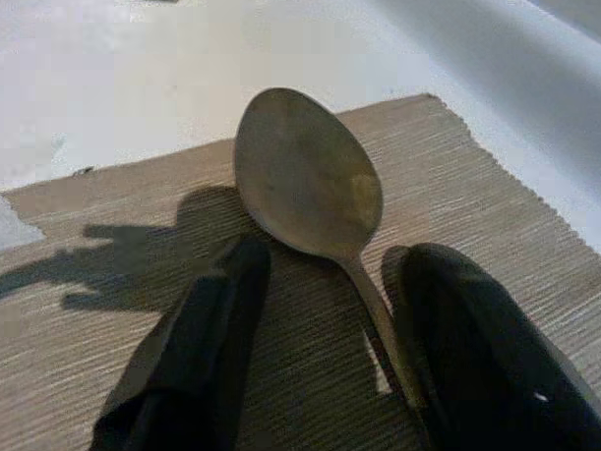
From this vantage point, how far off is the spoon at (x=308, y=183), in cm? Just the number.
12.4

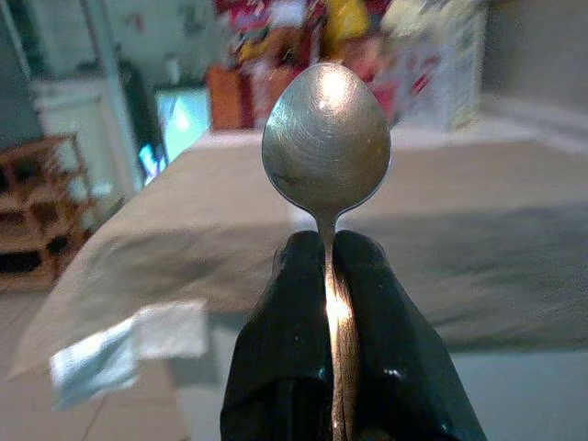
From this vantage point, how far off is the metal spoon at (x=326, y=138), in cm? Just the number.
11.9

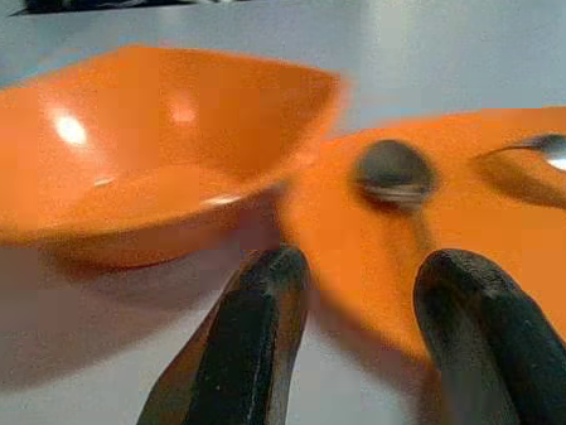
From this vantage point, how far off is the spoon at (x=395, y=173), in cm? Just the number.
26.2

